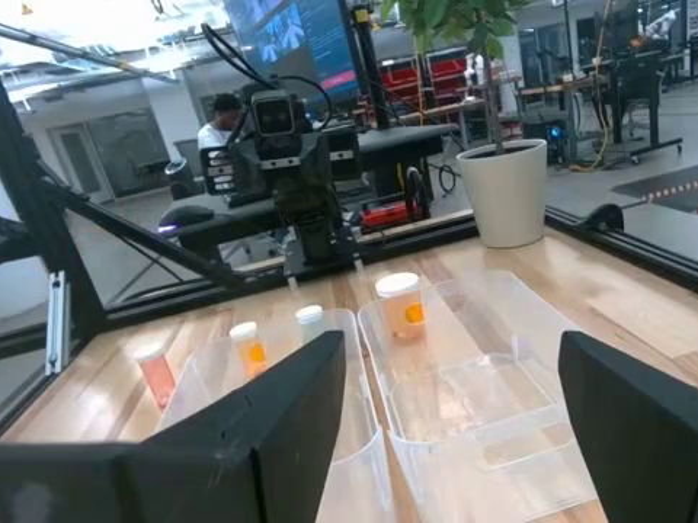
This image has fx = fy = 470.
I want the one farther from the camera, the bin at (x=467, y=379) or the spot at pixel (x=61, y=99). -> the spot at pixel (x=61, y=99)
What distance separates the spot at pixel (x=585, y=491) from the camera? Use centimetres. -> 25.7 centimetres
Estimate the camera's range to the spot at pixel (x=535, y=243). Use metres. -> 0.633 metres
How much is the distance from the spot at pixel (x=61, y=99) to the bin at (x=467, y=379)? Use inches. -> 166.8 inches
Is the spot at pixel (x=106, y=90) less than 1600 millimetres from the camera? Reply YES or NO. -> NO
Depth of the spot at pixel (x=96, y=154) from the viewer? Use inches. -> 152.1 inches
